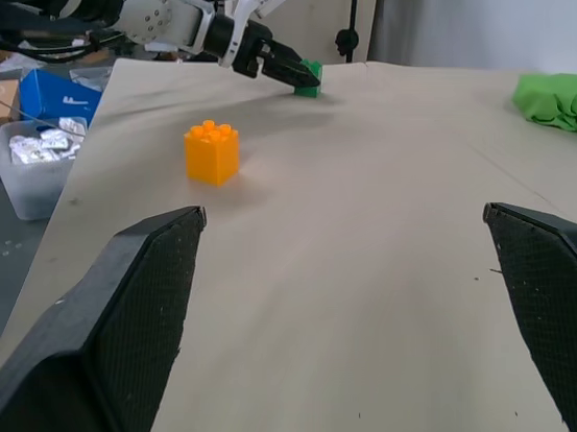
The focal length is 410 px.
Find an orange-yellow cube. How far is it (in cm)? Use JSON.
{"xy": [212, 144], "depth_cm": 32.6}
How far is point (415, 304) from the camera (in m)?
0.24
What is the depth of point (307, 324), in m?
0.23
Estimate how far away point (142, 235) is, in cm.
7.6
